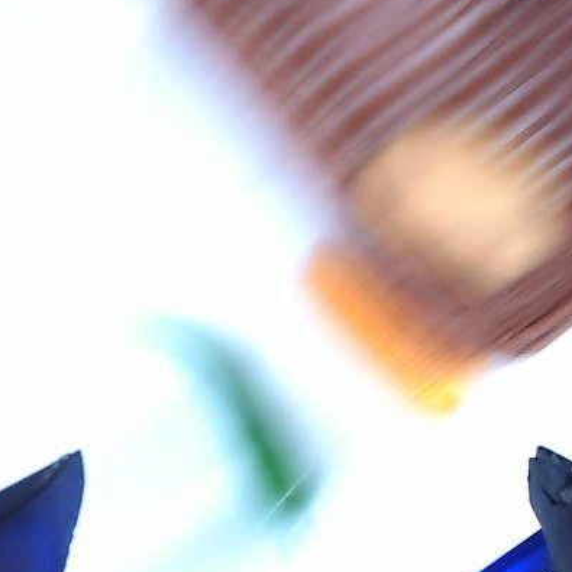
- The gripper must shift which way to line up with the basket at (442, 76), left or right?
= right
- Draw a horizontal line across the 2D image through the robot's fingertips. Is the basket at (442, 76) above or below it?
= above
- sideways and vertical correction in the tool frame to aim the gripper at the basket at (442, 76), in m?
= right by 0.080, up by 0.081
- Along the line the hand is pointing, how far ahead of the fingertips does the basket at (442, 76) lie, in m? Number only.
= 0.314
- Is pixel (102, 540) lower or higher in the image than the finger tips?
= lower
